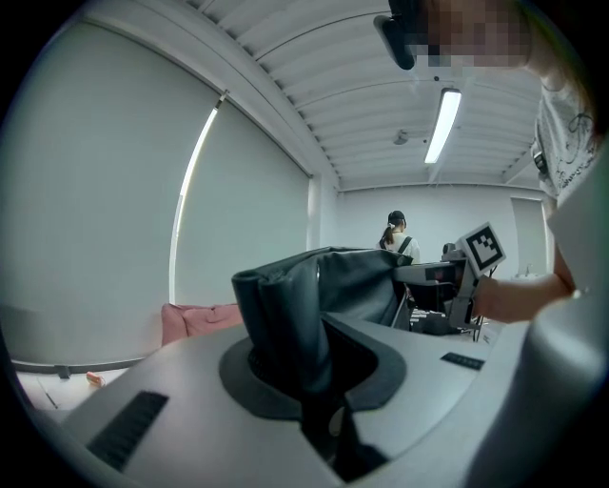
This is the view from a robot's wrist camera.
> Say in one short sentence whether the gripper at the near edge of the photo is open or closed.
It's hard to tell, because the dark item covers most of the gripper's jaws.
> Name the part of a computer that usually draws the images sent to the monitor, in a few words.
The graphics card (GPU)
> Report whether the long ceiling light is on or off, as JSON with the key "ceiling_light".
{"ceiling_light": "on"}
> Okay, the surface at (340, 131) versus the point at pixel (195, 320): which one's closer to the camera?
the point at pixel (195, 320)
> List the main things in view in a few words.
Dark leather-like item, gripper device with a square marker, pink cushioned item, people, blinds, ceiling light
